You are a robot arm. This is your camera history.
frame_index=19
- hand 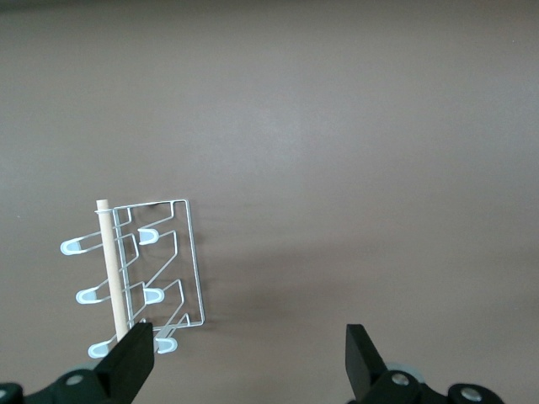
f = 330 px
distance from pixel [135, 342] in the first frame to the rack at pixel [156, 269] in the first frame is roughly 18.7 inches
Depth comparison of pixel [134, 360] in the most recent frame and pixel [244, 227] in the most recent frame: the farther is pixel [244, 227] in the most recent frame.
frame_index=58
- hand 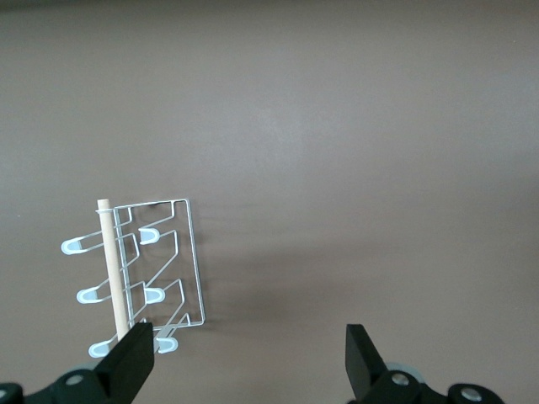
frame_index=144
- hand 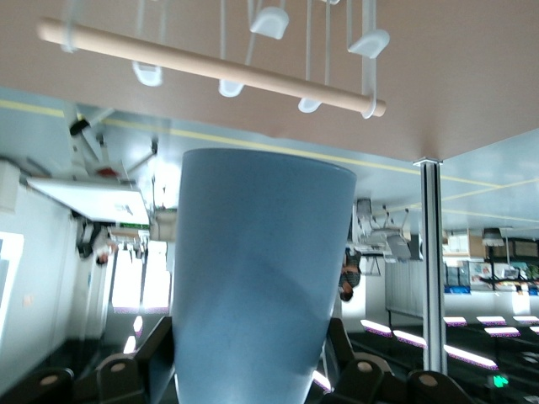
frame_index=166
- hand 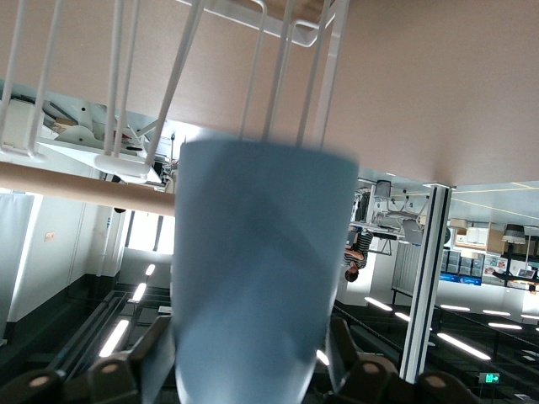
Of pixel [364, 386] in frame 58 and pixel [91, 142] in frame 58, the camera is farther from pixel [91, 142] in frame 58.
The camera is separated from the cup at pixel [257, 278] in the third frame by 4.9 inches.
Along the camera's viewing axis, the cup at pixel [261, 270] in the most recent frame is 4.3 inches out.
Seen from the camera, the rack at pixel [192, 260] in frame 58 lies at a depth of 22.8 inches.
